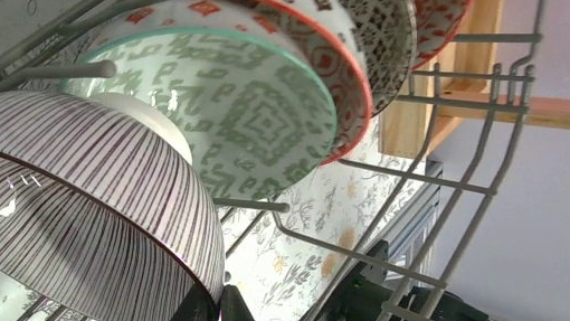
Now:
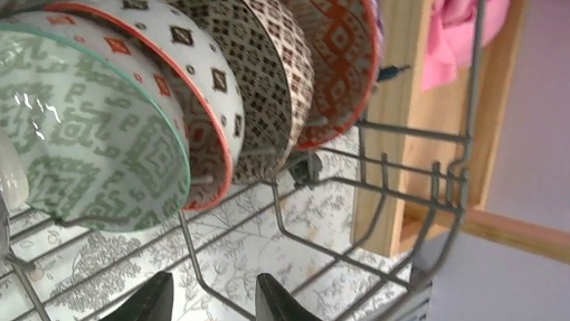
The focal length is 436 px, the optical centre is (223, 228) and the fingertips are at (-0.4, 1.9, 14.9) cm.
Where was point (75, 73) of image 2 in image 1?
[168, 52]
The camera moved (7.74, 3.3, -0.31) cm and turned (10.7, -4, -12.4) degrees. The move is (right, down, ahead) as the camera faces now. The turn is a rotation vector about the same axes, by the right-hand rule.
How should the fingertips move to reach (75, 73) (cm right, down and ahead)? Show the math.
In image 1: (168, 52)
Lens distortion: small
With the camera's turn undone = (168, 52) rotated by (-10.7, 4, 12.4) degrees = (229, 137)
Shift in x = 229 − 75 = 154 px
Pixels from centre = 229 − 223 = 6 px
Depth = (focal length × move right − pixels from centre × move ahead) ÷ shift = (436 × 7.74 − 6 × (-0.31)) ÷ 154 = (3374.64 − (-1.86)) ÷ 154 = 3376.5 ÷ 154 = 21.9 cm
Right of the camera = (x − centre x) × depth ÷ focal length = (75 − 223) × 21.9 ÷ 436 = -7.4 cm
Down from the camera = (y − centre y) × depth ÷ focal length = (73 − 228) × 21.9 ÷ 436 = -7.8 cm
From the fingertips = (right, down, depth) − fingertips = (-7.4, -7.8, 21.9) − (-0.4, 1.9, 14.9) = (-7.0, -9.7, 7.0) cm
Would closing now pinch that exact spot? no
